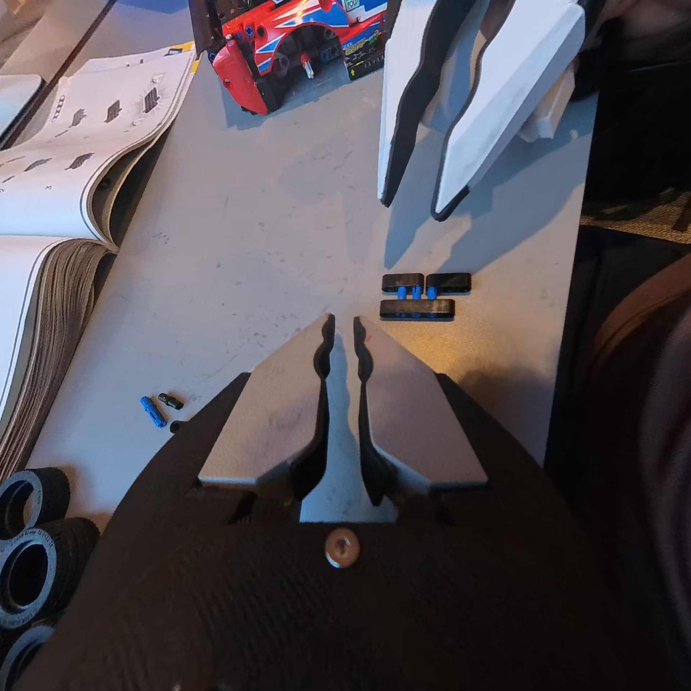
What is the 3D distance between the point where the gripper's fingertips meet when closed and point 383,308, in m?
0.023

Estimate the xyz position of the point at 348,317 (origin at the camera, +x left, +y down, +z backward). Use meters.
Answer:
(-0.002, -0.017, -0.170)

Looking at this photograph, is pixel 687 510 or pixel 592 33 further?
pixel 592 33

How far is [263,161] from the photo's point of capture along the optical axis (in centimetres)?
22.9

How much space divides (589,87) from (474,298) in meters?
0.145

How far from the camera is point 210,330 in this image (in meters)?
0.192

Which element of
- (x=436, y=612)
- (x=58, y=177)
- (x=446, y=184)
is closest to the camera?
(x=436, y=612)

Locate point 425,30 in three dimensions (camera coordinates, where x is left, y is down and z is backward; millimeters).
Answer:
(-31, -123, -113)

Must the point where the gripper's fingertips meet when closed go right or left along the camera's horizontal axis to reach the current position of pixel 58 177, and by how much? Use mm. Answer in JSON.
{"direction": "left", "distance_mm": 227}

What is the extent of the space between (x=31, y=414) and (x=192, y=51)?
380 mm

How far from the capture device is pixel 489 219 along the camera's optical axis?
0.166m

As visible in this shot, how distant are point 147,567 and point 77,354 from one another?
23.4 cm

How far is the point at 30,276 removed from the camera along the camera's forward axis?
0.193m

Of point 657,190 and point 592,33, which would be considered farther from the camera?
point 657,190

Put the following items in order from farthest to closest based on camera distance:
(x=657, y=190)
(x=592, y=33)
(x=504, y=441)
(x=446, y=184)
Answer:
(x=657, y=190) > (x=592, y=33) > (x=446, y=184) > (x=504, y=441)

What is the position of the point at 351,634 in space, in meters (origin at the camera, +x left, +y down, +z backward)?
(-0.001, 0.041, -0.041)

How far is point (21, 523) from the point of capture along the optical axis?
0.582ft

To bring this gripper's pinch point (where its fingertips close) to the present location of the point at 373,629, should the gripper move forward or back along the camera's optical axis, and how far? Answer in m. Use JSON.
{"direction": "back", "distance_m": 0.111}

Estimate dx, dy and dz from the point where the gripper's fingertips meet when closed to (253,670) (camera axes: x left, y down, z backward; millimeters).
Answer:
(12, 58, 114)

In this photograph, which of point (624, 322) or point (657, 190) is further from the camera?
point (657, 190)

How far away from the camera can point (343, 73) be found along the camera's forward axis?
0.780ft

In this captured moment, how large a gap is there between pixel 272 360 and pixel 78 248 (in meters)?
0.216

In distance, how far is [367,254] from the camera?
18.0 centimetres

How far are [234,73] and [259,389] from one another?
25.7 centimetres

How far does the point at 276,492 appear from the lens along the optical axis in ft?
0.218

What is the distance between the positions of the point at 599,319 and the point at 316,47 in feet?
1.006

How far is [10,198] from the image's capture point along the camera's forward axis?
234 mm
